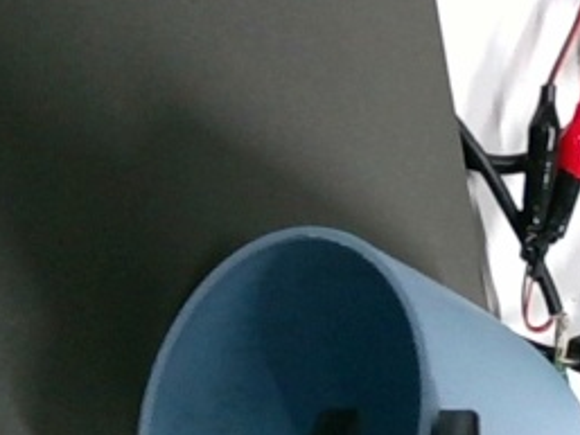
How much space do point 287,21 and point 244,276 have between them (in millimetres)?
61

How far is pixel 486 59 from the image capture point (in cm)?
26.6

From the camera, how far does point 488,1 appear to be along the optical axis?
0.262 metres

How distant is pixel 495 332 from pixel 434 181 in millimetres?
74

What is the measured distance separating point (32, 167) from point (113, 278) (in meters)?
0.030

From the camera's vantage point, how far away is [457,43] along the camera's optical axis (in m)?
0.257

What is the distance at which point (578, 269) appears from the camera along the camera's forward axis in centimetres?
32.7

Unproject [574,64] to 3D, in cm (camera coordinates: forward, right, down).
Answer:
(29.1, 9.9, -5.4)

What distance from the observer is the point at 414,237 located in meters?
0.252

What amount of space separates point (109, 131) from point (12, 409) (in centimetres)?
5.8

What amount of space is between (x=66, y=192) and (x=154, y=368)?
0.134 ft

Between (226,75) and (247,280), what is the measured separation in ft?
0.152

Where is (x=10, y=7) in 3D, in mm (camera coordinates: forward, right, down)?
(170, -50, -39)

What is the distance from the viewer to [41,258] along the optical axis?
0.184 meters

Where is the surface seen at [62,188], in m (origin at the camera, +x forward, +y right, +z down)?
(0.184, -0.044, -0.006)

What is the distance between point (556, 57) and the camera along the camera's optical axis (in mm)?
288

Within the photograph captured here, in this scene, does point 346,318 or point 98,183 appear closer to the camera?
point 98,183

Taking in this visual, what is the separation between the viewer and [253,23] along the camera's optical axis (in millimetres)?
204

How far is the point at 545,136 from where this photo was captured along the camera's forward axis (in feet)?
0.844
